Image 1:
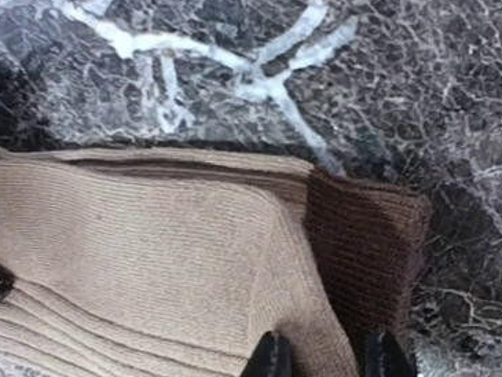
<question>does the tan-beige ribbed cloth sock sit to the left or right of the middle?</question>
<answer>left</answer>
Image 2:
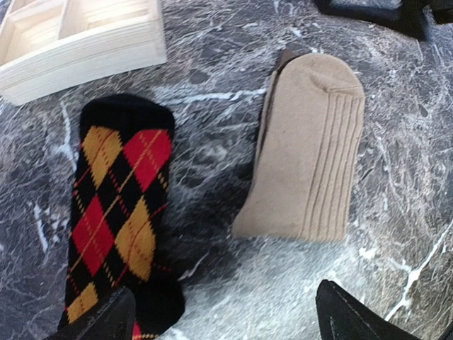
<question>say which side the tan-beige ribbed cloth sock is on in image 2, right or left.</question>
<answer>right</answer>
